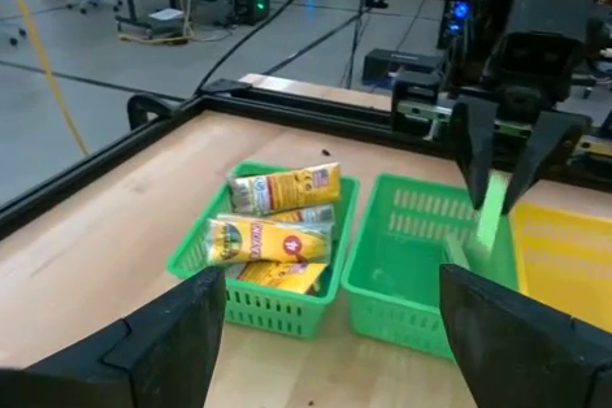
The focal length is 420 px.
### Along the direction of approach, how far does the yellow bin at pixel (600, 267) lie ahead of the tips?
roughly 21.2 cm

### Forward distance along the approach axis, fingertips to the green bin at pixel (277, 311)?
roughly 14.4 cm

### My camera shows the green bin at pixel (277, 311); should I move up or down in this frame to point straight at it?
down

### need to line the fingers up with the green bin at pixel (277, 311), which way, left or right?
left

